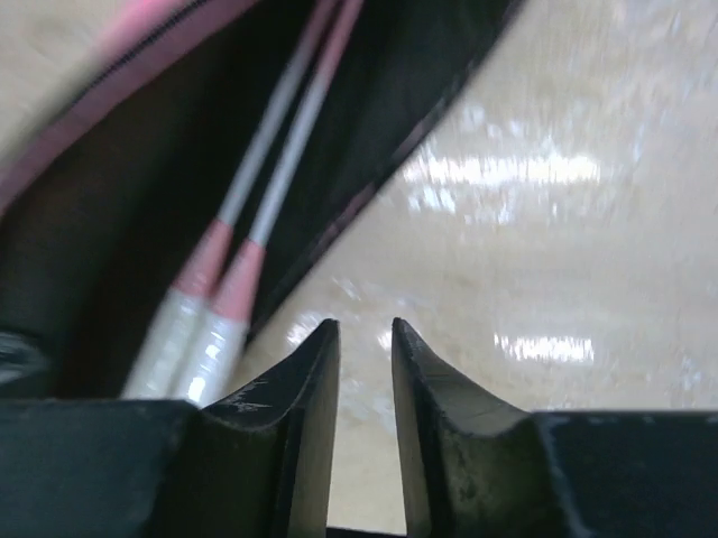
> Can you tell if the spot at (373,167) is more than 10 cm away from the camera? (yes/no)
Yes
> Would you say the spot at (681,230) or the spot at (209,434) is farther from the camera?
The spot at (681,230)
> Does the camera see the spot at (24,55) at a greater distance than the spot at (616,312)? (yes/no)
Yes
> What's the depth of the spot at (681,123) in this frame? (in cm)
24 cm
